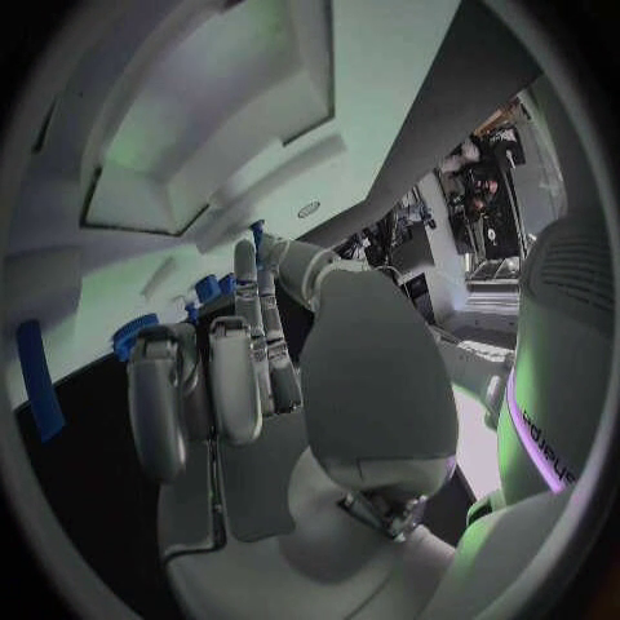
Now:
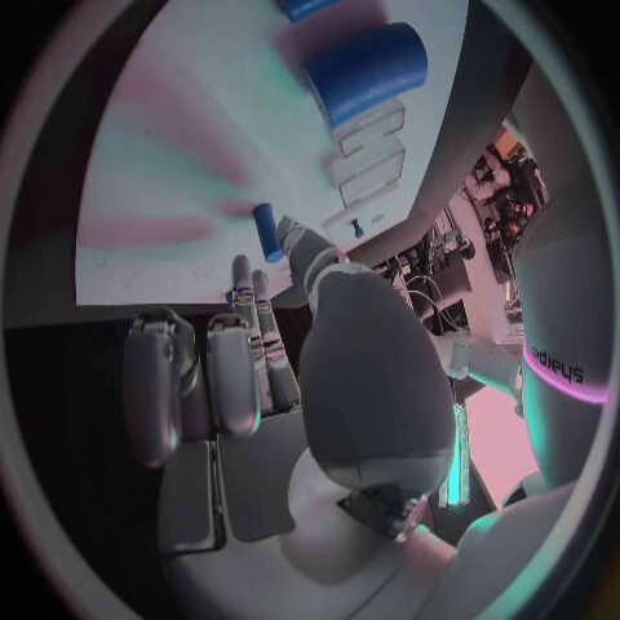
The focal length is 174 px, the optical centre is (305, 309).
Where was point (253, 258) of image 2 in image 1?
[110, 319]
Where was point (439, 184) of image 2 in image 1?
[419, 152]
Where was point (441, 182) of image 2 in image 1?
[422, 150]
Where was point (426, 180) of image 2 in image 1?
[402, 142]
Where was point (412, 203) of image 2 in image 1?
[374, 179]
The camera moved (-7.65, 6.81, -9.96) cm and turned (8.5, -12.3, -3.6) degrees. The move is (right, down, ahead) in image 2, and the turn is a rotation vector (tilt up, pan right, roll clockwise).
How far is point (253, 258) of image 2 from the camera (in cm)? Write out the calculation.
Match in image 1: (110, 319)
Lens distortion: too large to triangulate
Estimated depth ≈ 22.5 cm
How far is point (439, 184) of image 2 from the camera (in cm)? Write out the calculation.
Match in image 1: (419, 152)
Lens distortion: too large to triangulate
Estimated depth ≈ 22.7 cm
